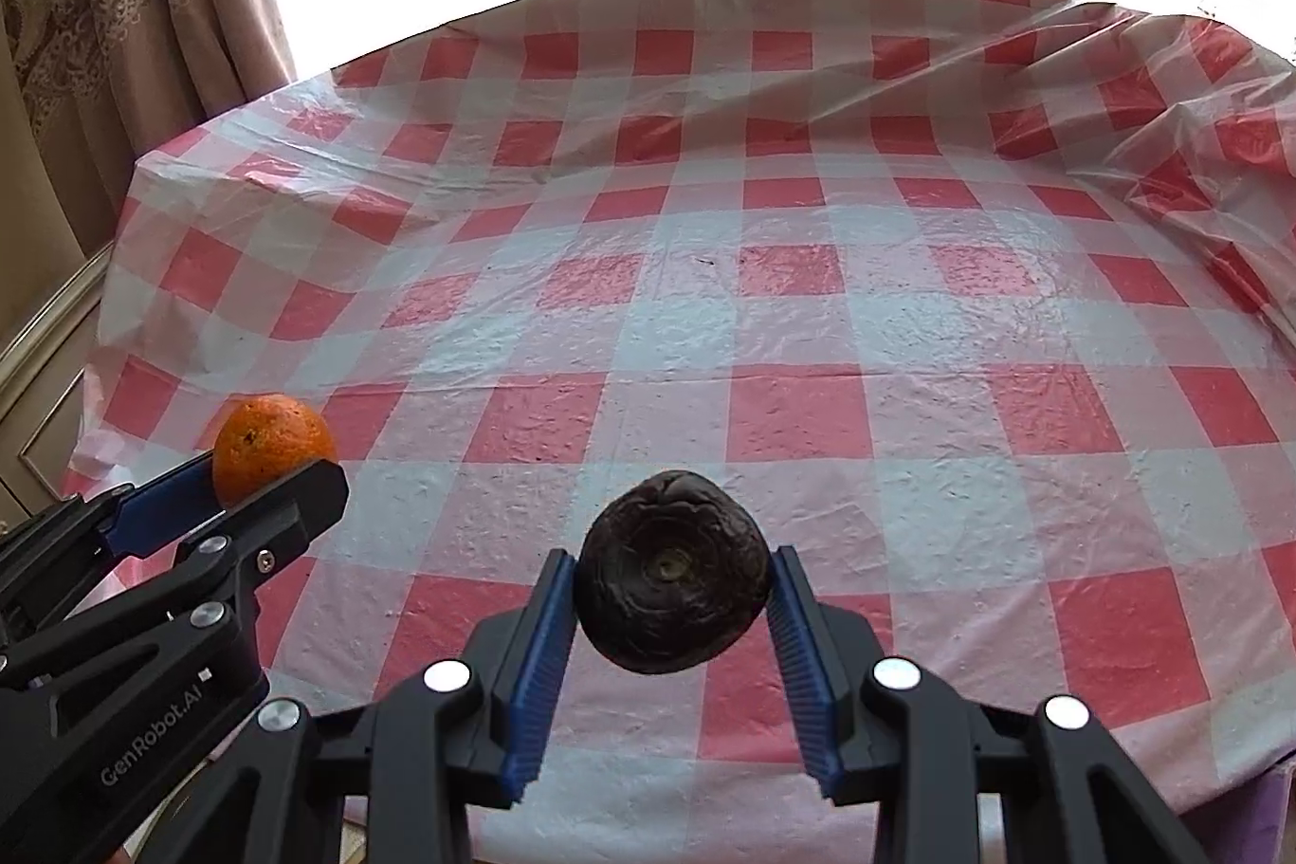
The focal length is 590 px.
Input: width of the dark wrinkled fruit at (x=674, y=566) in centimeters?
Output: Width-wise, the dark wrinkled fruit at (x=674, y=566) comes in at 4.1 centimeters.
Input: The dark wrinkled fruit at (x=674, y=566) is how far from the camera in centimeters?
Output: Seen from the camera, the dark wrinkled fruit at (x=674, y=566) lies at a depth of 11.2 centimeters.
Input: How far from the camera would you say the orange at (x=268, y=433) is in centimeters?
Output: The distance from the camera to the orange at (x=268, y=433) comes out to 12.9 centimeters.
